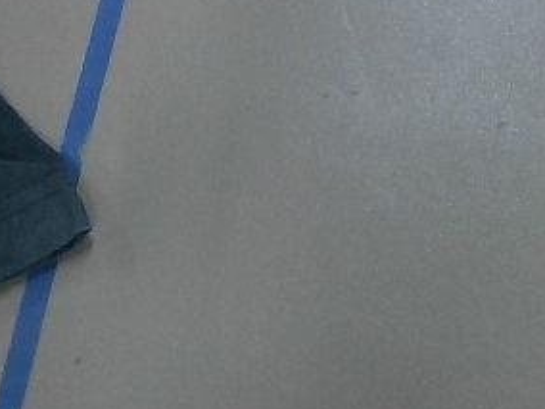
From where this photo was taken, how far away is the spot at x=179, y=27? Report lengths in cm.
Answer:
34.6 centimetres
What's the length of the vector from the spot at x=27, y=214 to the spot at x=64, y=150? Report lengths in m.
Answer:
0.029 metres
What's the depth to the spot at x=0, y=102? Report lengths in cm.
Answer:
34.5 centimetres
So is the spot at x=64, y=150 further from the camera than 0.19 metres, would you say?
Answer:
Yes
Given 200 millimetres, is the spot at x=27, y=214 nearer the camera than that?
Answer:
No
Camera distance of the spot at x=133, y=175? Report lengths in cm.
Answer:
33.5 centimetres
